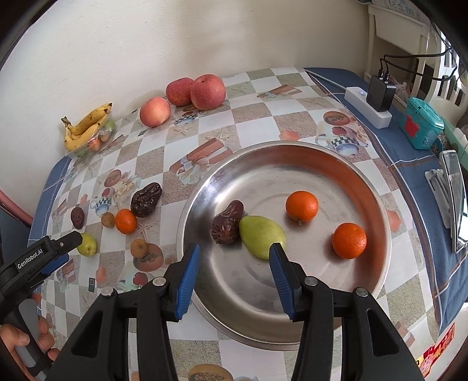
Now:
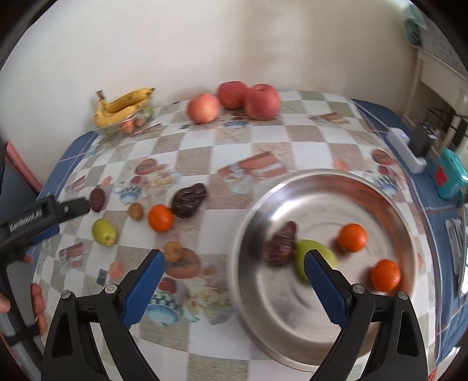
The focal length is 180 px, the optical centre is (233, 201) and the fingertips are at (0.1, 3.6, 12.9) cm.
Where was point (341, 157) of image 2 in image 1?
[290, 127]
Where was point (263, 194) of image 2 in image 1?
[204, 181]
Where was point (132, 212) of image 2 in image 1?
[104, 222]
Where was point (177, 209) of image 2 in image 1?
[136, 210]
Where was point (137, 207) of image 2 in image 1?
[107, 216]
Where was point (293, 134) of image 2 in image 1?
[238, 116]
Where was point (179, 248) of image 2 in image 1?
[143, 244]
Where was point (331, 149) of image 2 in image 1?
[279, 122]
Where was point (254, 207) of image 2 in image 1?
[197, 195]
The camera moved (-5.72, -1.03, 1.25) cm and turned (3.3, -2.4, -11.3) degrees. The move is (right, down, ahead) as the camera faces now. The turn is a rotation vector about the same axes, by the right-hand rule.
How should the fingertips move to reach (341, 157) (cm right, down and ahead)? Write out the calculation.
In image 1: (290, 127)
Lens distortion: too large to triangulate
Depth ~ 25.5 cm
Right of the camera ~ 18.1 cm
Down from the camera ~ -7.3 cm
Offset = (right, down, depth) - fingertips = (18.1, -7.3, 25.5) - (0.1, 3.6, 12.9) = (18.0, -10.9, 12.6) cm
Would the fingertips close on that exact spot? no
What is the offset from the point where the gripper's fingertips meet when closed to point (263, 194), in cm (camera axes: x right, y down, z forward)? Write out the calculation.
In image 1: (204, 181)
Lens distortion: small
Corrected for the turn = (204, 181) rotated by (-3.3, 2.4, 11.3) degrees = (215, 187)
Parallax in x = 215 - 263 = -48 px
Pixels from centre = 215 - 233 = -18 px
Depth = (focal length * move right - pixels from centre * move ahead) / parallax = (180 * (-5.72) - (-18) * 1.25) / (-48) = (-1029.6 - (-22.5)) / (-48) = -1007.1 / (-48) = 21.0 cm
Right of the camera = (x - centre x) * depth / focal length = (263 - 233) * 21.0 / 180 = 3.5 cm
Down from the camera = (y - centre y) * depth / focal length = (194 - 201) * 21.0 / 180 = -0.8 cm
Offset = (right, down, depth) - fingertips = (3.5, -0.8, 21.0) - (0.1, 3.6, 12.9) = (3.4, -4.4, 8.1) cm
Would the fingertips close on that exact spot? no
